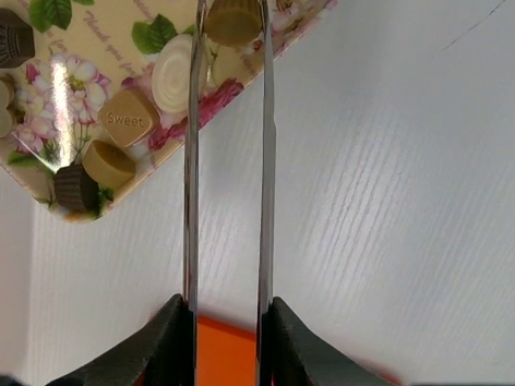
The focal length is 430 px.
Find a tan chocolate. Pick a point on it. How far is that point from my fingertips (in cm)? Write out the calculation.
Where the fingertips would meet: pixel (227, 304), depth ≈ 14.9 cm
Tan chocolate: pixel (128, 117), depth ≈ 21.3 cm
Forward = object depth - fingertip depth = 21.3 - 14.9 = 6.4 cm
Right of the fingertips ≈ -5.1 cm
Down from the fingertips ≈ -8.6 cm
Straight-line distance = sqrt(forward^2 + right^2 + down^2) = sqrt(6.4^2 + (-5.1)^2 + (-8.6)^2) = 11.9 cm
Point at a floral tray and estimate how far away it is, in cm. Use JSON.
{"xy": [106, 35], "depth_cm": 20.7}
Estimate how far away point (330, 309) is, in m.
0.263
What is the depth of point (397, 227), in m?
0.241
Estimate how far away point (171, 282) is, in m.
0.262
